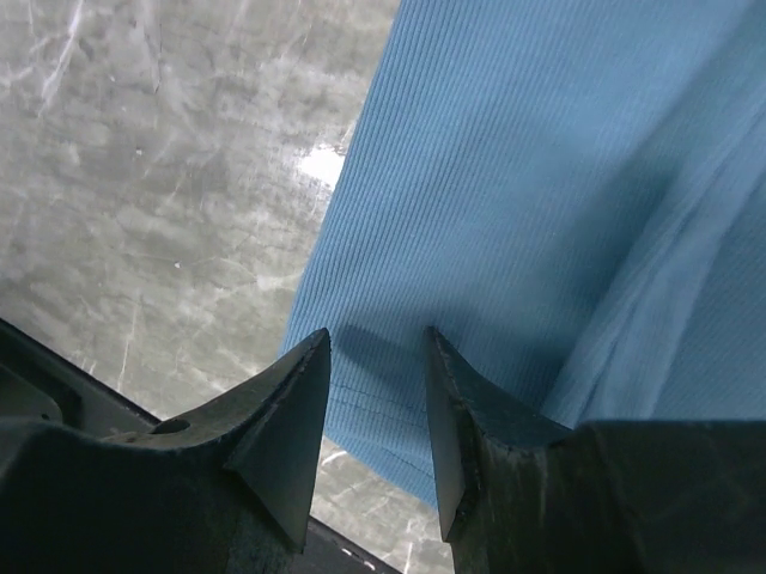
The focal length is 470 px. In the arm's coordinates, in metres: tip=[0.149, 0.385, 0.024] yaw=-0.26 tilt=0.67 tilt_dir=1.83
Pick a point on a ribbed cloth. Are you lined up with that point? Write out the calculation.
Ribbed cloth: at (548, 197)
Spot straight below the gripper: (383, 335)
Offset right in the image ≈ 0.048 m
Offset up in the image ≈ 0.047 m
Image right, in the arm's axes = (cos(yaw), sin(yaw)) = (cos(-0.26), sin(-0.26)) = (0.966, -0.257)
Image up, in the arm's axes = (-sin(yaw), cos(yaw)) = (0.257, 0.966)
Move = offset right × image right + offset up × image up = 0.048 × (0.966, -0.257) + 0.047 × (0.257, 0.966) = (0.058, 0.033) m
Goal = tip + move = (0.149, 0.385) + (0.058, 0.033) = (0.207, 0.418) m
Distance to move = √(0.058² + 0.033²) = 0.067 m
Lined up (within 0.02 m)? 0.067 ≥ 0.02, so no
